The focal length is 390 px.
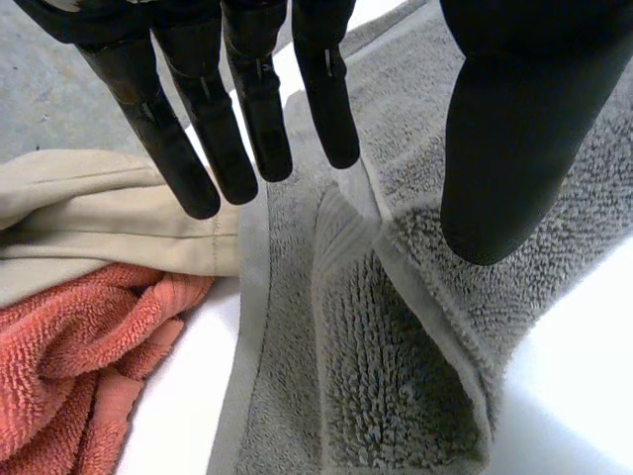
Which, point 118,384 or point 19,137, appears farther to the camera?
point 19,137

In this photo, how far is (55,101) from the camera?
0.509 metres

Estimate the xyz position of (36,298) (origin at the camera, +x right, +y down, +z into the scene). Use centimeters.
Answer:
(-13.6, 2.8, 18.6)

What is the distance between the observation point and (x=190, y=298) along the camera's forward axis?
0.770 ft

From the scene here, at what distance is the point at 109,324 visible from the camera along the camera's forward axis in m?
0.199

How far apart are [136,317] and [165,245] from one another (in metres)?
0.042

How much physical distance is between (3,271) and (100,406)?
0.083 metres

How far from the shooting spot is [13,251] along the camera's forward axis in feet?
0.662

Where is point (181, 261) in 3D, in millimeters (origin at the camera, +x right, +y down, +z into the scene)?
(-79, 12, 224)

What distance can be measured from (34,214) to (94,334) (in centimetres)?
7.6

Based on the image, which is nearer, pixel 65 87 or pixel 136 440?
pixel 136 440

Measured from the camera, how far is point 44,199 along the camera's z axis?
20.3 centimetres

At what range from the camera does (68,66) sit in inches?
19.94

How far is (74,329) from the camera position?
0.181m

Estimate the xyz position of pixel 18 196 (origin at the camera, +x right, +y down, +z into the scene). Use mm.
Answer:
(-151, -22, 194)

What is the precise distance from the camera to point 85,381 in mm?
197

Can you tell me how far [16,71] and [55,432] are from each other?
49.7 centimetres

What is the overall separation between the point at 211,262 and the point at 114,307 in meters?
0.056

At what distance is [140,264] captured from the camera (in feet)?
0.714

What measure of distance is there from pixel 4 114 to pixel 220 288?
449mm

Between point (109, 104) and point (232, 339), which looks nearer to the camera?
point (232, 339)
